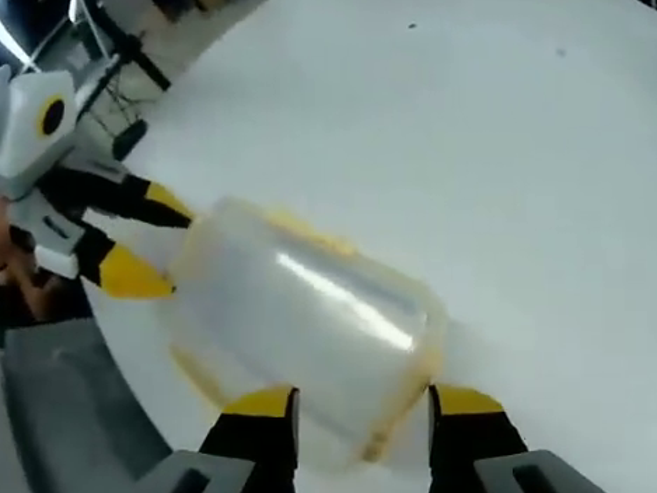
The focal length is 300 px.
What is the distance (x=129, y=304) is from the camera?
309mm

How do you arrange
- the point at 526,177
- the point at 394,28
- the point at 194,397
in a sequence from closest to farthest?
the point at 526,177 < the point at 194,397 < the point at 394,28

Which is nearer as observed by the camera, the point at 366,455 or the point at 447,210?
the point at 366,455

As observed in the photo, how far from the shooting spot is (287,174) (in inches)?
11.11

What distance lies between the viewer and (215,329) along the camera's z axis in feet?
0.814

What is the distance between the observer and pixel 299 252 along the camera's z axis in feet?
0.802

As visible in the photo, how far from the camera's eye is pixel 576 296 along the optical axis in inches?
6.04

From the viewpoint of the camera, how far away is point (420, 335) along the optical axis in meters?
0.188

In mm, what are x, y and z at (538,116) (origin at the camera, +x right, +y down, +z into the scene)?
(197, -126, 210)

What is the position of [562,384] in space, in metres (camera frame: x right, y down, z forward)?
(0.154, 0.095, 0.137)

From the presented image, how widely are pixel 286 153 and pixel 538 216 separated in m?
0.243

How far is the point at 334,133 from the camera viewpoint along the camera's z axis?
282 millimetres

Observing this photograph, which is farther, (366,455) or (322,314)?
(322,314)

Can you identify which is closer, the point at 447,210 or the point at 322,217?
the point at 447,210

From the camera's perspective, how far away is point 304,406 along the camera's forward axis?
19.6cm

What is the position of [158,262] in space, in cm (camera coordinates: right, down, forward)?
(-20.1, 1.9, 30.9)

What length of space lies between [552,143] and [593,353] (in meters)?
0.182

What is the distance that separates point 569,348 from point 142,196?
0.321m

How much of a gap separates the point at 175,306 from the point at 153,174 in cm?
23.4

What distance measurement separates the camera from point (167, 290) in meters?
0.160

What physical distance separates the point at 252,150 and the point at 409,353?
0.264 meters

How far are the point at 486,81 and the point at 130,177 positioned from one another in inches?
13.50

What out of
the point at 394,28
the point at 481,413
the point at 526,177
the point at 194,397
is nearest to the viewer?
the point at 481,413
